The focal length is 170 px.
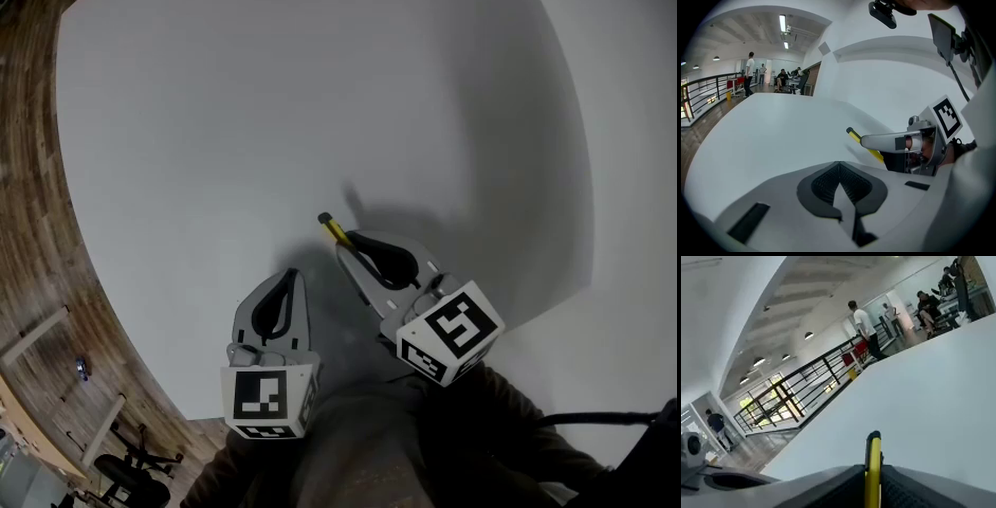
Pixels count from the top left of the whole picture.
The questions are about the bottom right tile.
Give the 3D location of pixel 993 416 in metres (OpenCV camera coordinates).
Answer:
(0.257, 0.059, 0.215)

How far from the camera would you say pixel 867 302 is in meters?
5.01

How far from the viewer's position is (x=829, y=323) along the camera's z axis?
525.0 centimetres

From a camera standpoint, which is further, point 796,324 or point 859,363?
point 796,324

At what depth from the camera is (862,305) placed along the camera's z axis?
5095 millimetres

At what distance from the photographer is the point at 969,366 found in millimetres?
395

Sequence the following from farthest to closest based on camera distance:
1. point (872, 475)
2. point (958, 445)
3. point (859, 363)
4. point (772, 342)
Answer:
point (772, 342) → point (859, 363) → point (958, 445) → point (872, 475)

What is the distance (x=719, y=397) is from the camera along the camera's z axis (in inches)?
195.27

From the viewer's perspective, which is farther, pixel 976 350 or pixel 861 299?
pixel 861 299

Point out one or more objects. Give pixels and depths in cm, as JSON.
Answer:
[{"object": "knife", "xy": [872, 502], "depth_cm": 9.1}]

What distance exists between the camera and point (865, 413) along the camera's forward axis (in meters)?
0.54

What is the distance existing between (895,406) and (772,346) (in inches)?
219.46

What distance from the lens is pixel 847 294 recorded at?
5.23m

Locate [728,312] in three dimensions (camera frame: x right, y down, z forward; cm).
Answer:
(-207.2, -126.3, 296.4)

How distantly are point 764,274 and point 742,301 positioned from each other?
0.76 m

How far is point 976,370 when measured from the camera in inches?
14.13

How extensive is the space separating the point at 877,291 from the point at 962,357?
17.648 feet

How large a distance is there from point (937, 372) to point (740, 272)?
3.01 m
